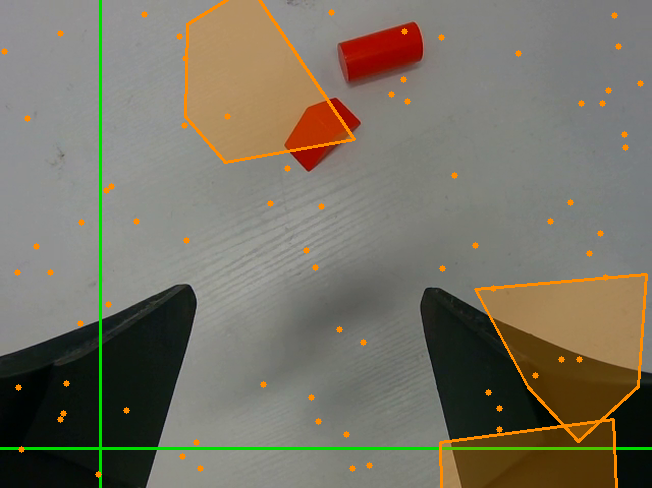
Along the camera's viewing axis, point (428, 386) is 10.1 in out.
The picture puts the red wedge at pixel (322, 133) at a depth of 9.6 in.
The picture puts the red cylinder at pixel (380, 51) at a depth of 9.6 in.
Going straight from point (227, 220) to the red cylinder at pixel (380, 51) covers 5.7 in.
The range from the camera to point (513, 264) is 10.2 in.
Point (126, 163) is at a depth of 10.5 in.
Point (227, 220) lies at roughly 10.4 in from the camera.
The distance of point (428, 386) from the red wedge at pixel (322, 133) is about 6.9 in.
